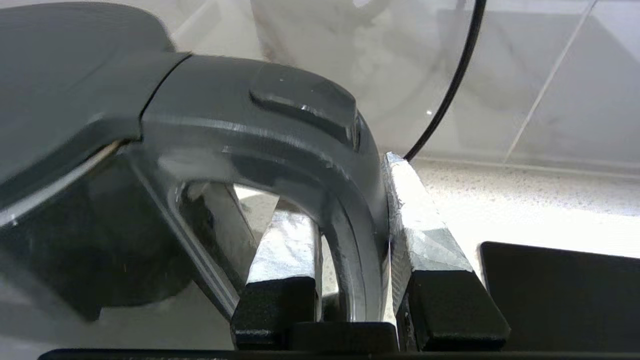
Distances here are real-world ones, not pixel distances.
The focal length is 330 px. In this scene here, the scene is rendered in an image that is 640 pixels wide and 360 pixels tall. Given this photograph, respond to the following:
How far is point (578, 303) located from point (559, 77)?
0.196 meters

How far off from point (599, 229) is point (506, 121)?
154mm

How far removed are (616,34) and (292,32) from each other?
246mm

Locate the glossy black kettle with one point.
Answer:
[240,149]

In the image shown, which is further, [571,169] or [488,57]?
[571,169]

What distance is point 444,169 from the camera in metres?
0.358

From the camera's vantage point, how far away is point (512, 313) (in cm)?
28.0

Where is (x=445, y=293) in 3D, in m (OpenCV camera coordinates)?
(0.028, 0.024, 0.072)

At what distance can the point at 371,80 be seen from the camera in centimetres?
30.1

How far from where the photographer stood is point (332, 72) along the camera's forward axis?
301 mm

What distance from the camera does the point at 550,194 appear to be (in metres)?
0.343

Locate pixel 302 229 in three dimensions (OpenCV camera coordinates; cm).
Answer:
(-0.5, 1.3, 9.4)

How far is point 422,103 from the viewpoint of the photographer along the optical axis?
12.19 inches

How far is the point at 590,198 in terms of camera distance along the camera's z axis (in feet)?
1.105

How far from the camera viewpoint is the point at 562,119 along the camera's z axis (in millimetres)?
296

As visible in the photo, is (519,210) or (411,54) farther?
(519,210)

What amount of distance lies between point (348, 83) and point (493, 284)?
0.754ft
